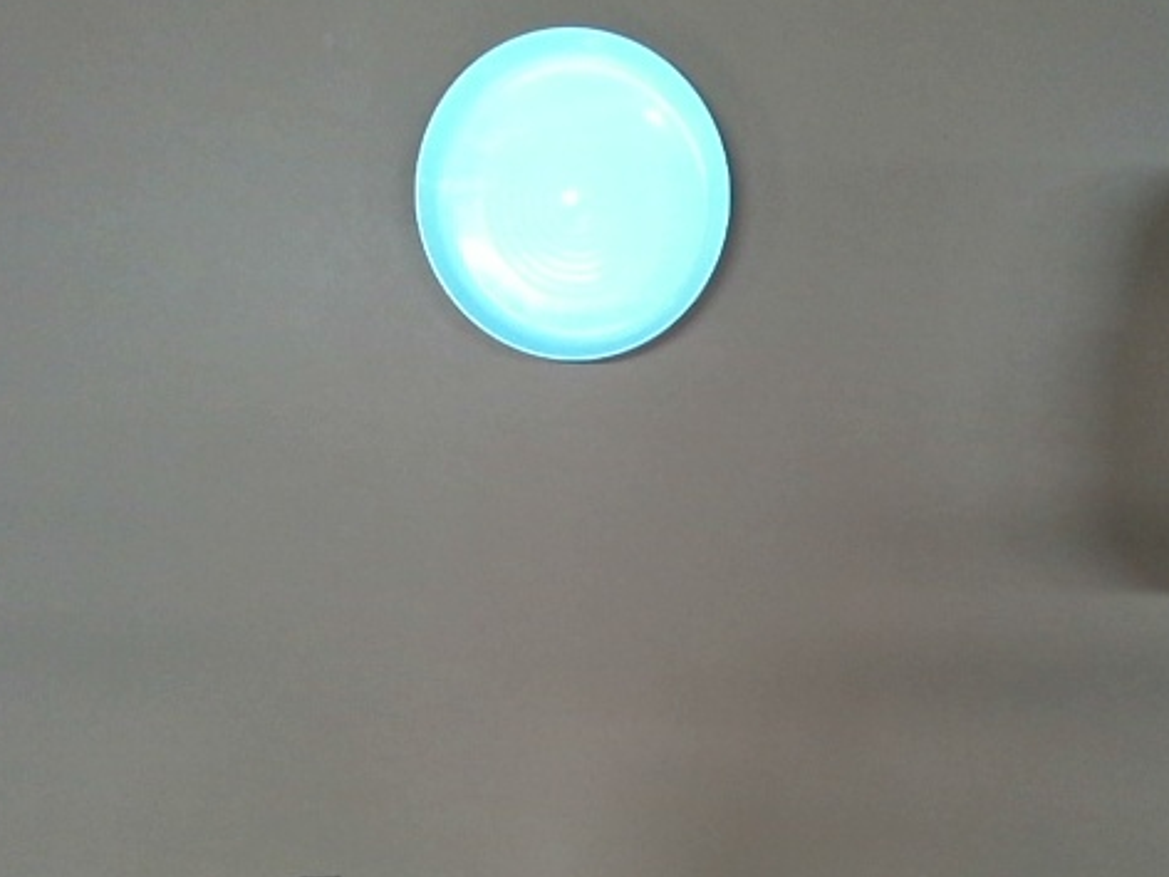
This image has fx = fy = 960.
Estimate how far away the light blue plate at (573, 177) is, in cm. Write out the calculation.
Physical size ~ 18.5 cm
Edge pixels: (457, 79), (686, 309)
Size in pixels = sqrt((686 - 457)**2 + (309 - 79)**2) = 325 px
Depth = focal length * physical size / size in pixels = 960 * 18.5 / 325 = 54.6 cm
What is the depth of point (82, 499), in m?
0.63
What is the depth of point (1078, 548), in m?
0.61
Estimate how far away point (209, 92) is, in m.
0.57
